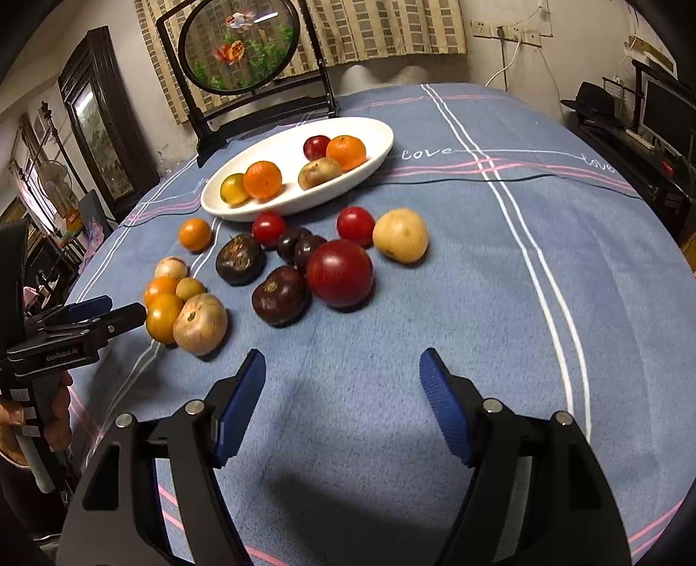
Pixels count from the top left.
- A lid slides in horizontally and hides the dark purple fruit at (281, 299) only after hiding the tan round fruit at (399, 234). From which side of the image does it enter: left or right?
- Right.
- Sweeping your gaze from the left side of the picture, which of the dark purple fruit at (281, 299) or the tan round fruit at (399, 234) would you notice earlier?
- The dark purple fruit.
